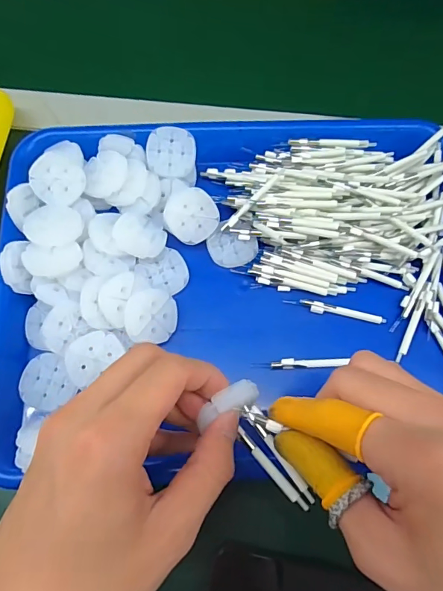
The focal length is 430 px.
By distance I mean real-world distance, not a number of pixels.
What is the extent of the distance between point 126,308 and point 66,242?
61mm

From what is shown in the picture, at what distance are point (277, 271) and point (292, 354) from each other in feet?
0.188

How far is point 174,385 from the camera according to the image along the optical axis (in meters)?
0.182

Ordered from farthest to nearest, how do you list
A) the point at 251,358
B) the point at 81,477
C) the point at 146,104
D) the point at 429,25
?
the point at 429,25
the point at 146,104
the point at 251,358
the point at 81,477

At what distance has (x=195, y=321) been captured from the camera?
0.290m

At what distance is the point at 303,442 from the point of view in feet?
0.654

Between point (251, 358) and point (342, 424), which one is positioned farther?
point (251, 358)

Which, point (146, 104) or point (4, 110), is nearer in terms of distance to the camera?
point (4, 110)

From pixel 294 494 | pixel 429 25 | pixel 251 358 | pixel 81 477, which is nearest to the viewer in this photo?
pixel 81 477

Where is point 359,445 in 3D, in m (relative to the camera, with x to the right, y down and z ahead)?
(0.055, 0.060, 0.170)

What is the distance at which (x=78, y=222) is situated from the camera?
11.29 inches

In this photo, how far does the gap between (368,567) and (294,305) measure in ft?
0.529

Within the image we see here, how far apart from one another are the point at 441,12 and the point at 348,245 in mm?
434

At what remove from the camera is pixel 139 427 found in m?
0.168

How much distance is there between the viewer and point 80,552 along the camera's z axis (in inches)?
6.28

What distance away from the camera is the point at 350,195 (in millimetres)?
297

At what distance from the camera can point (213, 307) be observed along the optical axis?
0.294 m

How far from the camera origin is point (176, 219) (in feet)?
0.954

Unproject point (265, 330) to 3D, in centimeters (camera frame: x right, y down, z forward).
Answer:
(3.0, 2.4, 29.1)

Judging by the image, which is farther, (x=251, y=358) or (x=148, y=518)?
(x=251, y=358)

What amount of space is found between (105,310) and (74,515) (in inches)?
5.20

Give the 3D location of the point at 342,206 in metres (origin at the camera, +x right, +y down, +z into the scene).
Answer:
(0.083, -0.061, 0.291)

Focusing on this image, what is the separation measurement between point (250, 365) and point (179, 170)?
0.149m
